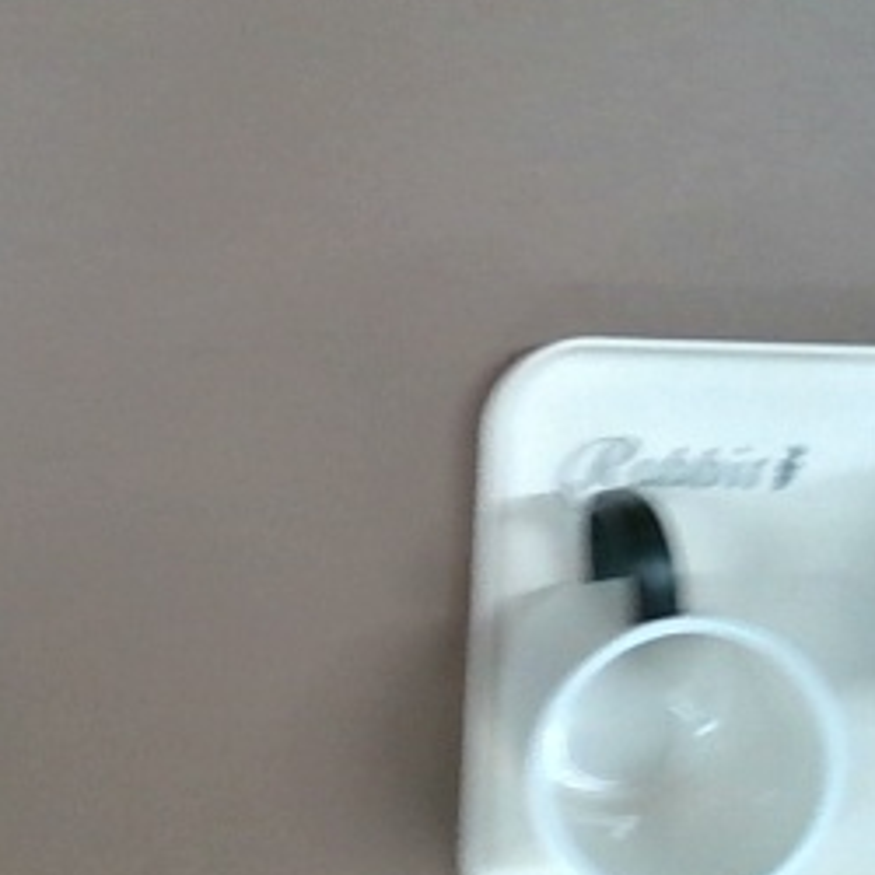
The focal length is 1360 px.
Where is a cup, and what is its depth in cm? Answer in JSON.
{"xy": [684, 747], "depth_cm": 49.2}
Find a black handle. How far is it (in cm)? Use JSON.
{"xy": [631, 547], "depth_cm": 42.9}
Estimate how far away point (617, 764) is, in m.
0.49
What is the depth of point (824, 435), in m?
0.48
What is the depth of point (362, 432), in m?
0.48
